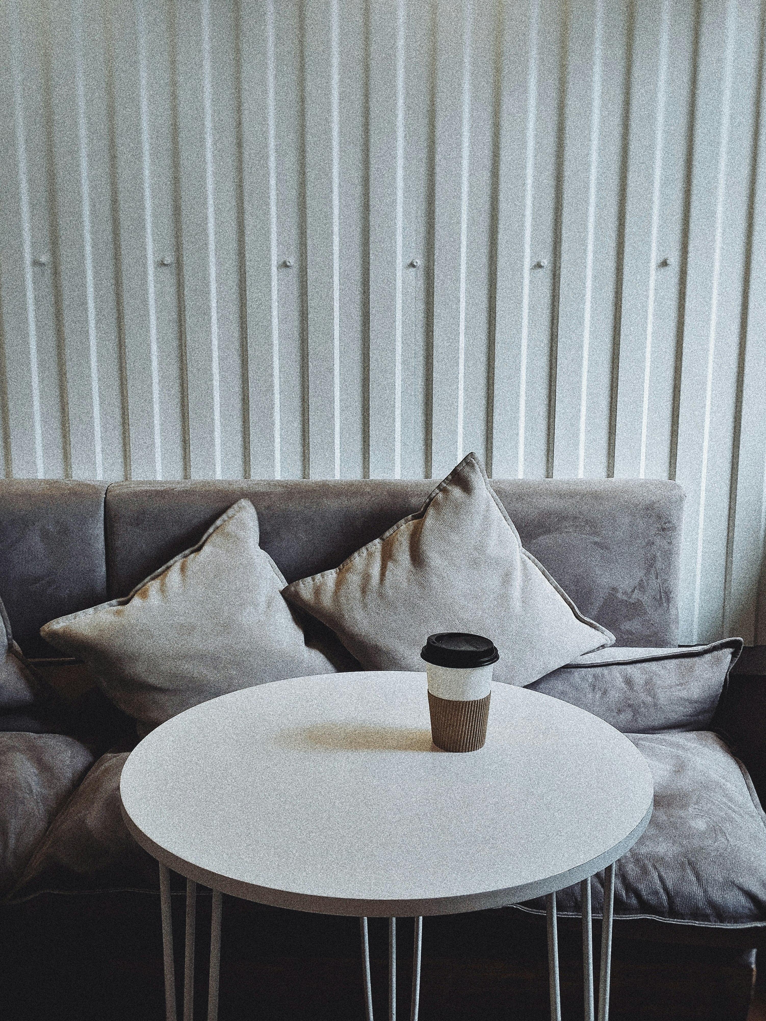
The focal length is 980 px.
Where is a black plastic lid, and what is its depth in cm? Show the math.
Location: (458, 650)
Edges: (423, 648), (500, 653)
Apparent size = sqrt((500 - 423)**2 + (653 - 648)**2) = 77 px
Actual size ~ 8.7 cm
Depth = focal length * actual size / apparent size = 980 * 8.7 / 77 = 110.7 cm
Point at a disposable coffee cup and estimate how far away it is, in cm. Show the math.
Location: (458, 688)
Edges: (457, 631), (460, 750)
Apparent size = sqrt((460 - 457)**2 + (750 - 631)**2) = 119 px
Actual size ~ 13.8 cm
Depth = focal length * actual size / apparent size = 980 * 13.8 / 119 = 113.6 cm
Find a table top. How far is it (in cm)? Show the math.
Location: (381, 797)
Edges: (124, 793), (651, 801)
Apparent size = sqrt((651 - 124)**2 + (801 - 793)**2) = 527 px
Actual size ~ 57.1 cm
Depth = focal length * actual size / apparent size = 980 * 57.1 / 527 = 106.2 cm
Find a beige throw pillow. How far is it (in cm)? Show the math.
Location: (451, 588)
Edges: (289, 585), (611, 634)
Apparent size = sqrt((611 - 289)**2 + (634 - 585)**2) = 326 px
Actual size ~ 57.0 cm
Depth = focal length * actual size / apparent size = 980 * 57.0 / 326 = 171.3 cm
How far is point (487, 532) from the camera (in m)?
1.768
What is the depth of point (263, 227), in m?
2.045
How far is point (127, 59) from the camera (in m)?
2.003
